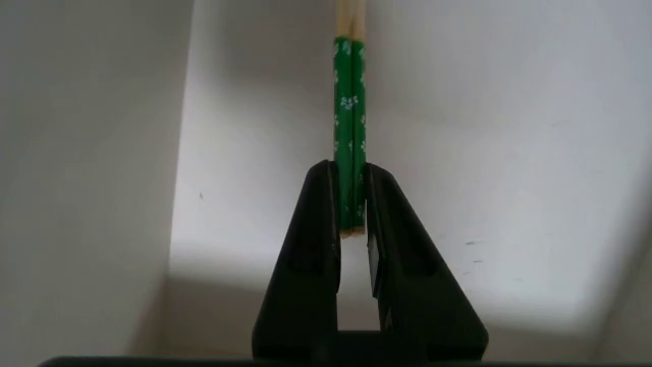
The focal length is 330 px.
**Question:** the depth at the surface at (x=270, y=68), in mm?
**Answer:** It's roughly 194 mm from the lens.

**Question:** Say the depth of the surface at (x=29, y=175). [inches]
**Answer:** Looks like 3.8 in.

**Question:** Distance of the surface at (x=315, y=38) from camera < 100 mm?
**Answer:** No

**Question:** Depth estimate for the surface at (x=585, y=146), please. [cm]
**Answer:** Looks like 21.6 cm.

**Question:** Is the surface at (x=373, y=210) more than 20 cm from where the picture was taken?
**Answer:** No

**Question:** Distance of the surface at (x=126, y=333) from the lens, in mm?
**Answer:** It's about 187 mm away.

